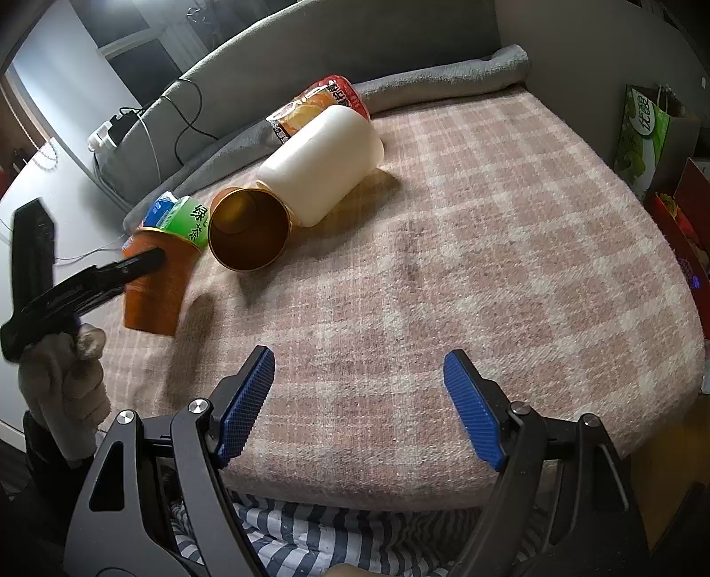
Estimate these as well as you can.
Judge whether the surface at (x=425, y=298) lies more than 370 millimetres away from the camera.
No
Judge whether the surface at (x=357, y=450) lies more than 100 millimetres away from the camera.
Yes
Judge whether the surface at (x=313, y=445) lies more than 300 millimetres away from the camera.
No
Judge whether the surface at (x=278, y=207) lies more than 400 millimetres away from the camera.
No
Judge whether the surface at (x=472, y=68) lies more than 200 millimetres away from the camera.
Yes
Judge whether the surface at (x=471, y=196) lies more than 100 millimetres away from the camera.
Yes
